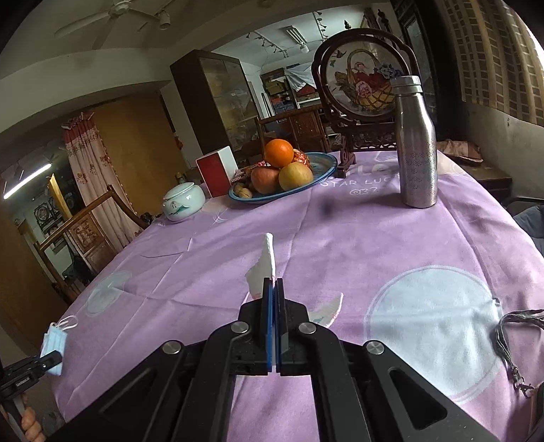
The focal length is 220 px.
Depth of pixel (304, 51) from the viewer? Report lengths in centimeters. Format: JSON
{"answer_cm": 316.7}
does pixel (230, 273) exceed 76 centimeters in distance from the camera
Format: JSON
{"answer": false}
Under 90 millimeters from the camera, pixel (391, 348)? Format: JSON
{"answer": false}
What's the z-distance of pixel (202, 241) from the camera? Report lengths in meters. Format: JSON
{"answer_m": 0.437}
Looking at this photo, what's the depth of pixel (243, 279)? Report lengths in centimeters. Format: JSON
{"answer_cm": 29.7}
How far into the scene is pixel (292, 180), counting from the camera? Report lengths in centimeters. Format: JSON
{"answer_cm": 48.3}
